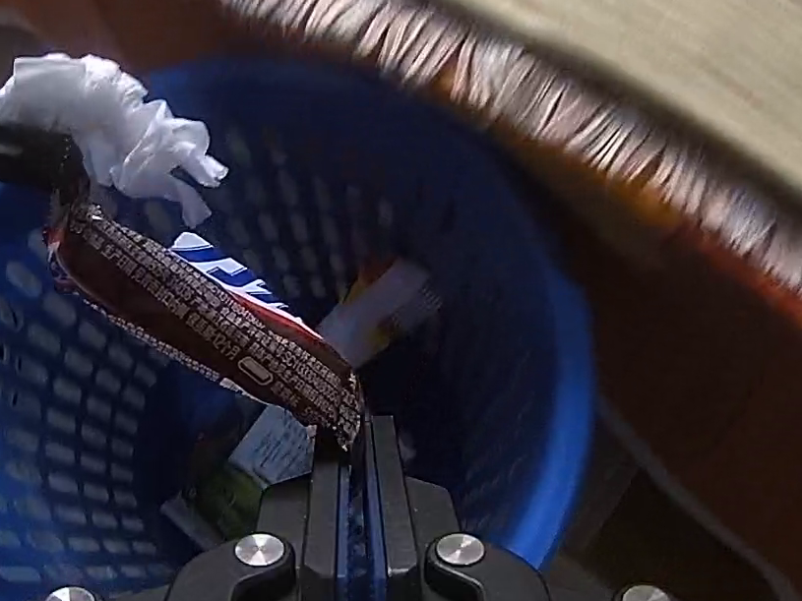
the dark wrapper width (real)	16mm.
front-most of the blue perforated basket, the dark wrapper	The dark wrapper.
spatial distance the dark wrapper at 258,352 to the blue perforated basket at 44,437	220mm.
